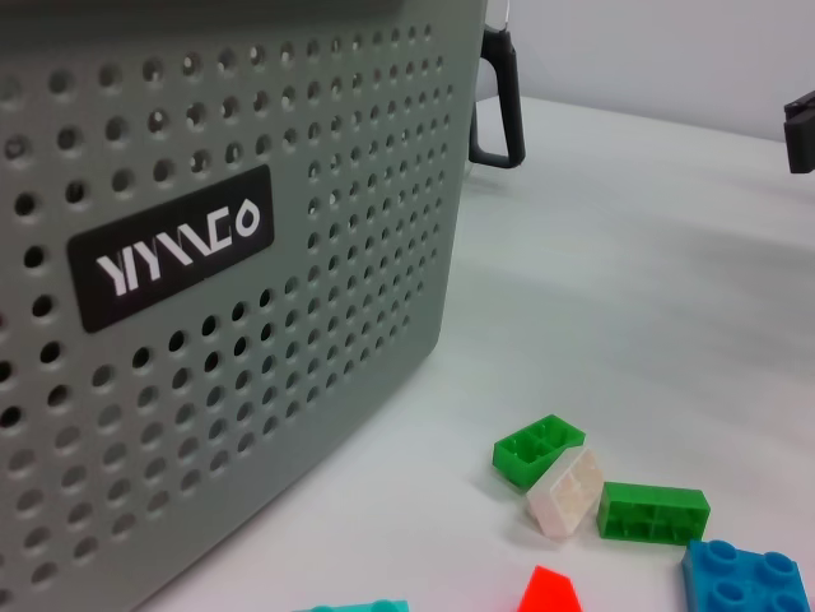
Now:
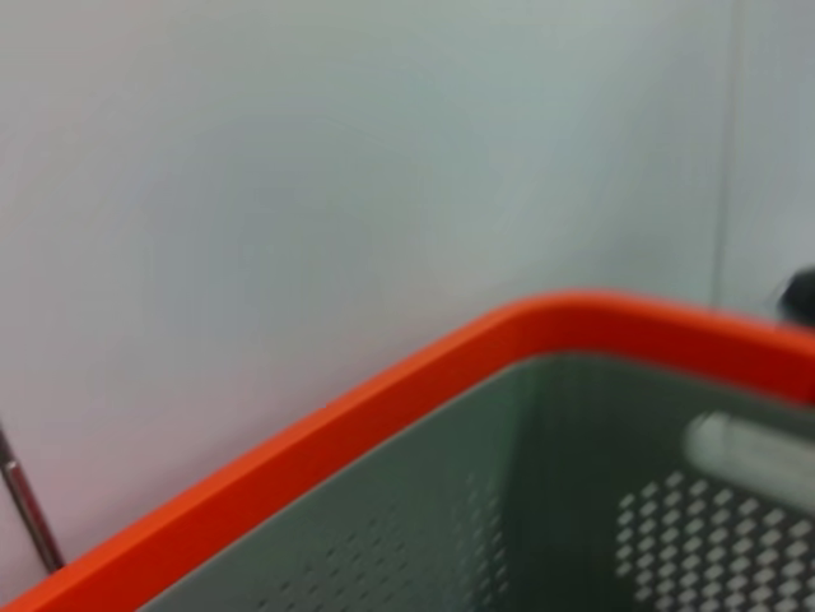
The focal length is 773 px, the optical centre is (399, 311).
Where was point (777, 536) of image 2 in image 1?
[255, 54]
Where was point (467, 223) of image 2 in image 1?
out of view
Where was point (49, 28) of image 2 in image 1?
out of view
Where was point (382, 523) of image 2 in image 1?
out of view
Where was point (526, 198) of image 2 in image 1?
out of view
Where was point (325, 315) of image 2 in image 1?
out of view
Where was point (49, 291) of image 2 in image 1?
out of view
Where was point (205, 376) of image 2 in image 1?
out of view
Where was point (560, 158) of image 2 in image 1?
out of view
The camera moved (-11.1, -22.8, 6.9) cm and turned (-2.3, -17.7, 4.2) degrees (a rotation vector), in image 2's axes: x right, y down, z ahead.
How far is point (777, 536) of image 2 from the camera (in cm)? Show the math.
In image 1: (255, 54)
Lens distortion: small
Corrected for the turn = (255, 54) rotated by (2.3, 17.7, -4.2) degrees = (476, 25)
Parallax in y = 25 - 536 = -511 px
Pixels from centre = 25 - 311 = -286 px
Depth = (focal length * move down - pixels from centre * move ahead) / parallax = (773 * (-22.8) - (-286) * 6.9) / (-511) = (-17624.4 - (-1973.4)) / (-511) = -15651 / (-511) = 30.6 cm
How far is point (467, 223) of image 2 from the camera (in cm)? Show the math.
In image 1: out of view, so can't triangulate
Estimated depth: about 33.3 cm
